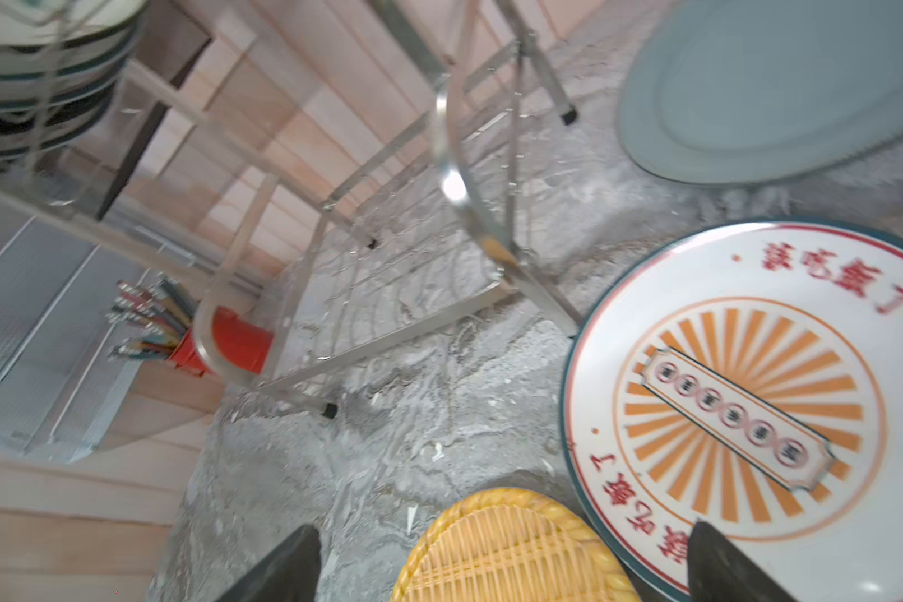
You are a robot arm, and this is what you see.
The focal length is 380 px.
Would the gripper fingertips be able to reach the round yellow woven plate @ column 514, row 594 by moving at most 69 millimeters in a straight line?
[1] No
[2] Yes
[1] No
For the dish rack @ column 514, row 274 to reach the location of the grey-blue plate @ column 769, row 87, what distances along the camera's left/right, up/down and forward/back are needed?
[1] right 168 millimeters / down 119 millimeters / forward 38 millimeters
[2] right 168 millimeters / up 119 millimeters / forward 38 millimeters
[3] left 168 millimeters / up 119 millimeters / forward 38 millimeters
[4] left 168 millimeters / down 119 millimeters / forward 38 millimeters
[2] right 168 millimeters / up 119 millimeters / forward 38 millimeters
To place the round yellow woven plate @ column 514, row 594 at the white sunburst plate @ column 806, row 396, which direction across the image would it travel, left or right?
[1] right
[2] left
[1] right
On the screen, which way vertically is the white sunburst plate @ column 806, row 396 from the dish rack @ column 514, row 274? Up or down?
[1] up
[2] down
[2] down
